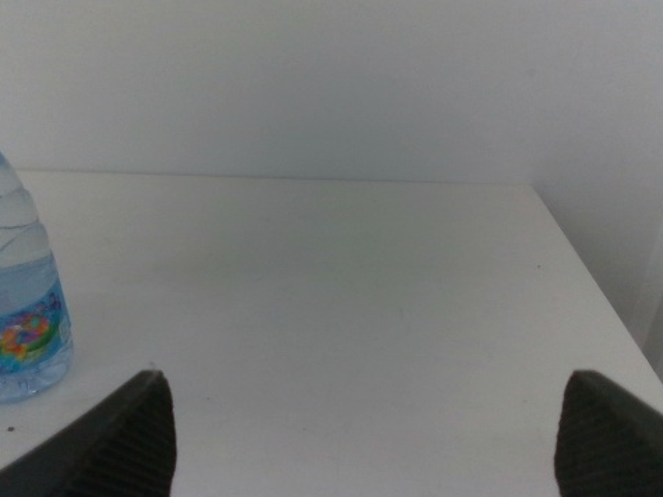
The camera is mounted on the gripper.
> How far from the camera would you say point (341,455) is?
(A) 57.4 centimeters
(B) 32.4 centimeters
(B) 32.4 centimeters
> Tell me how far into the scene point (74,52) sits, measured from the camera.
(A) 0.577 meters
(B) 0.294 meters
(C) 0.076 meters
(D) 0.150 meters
(A) 0.577 meters
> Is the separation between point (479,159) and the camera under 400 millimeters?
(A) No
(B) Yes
(A) No
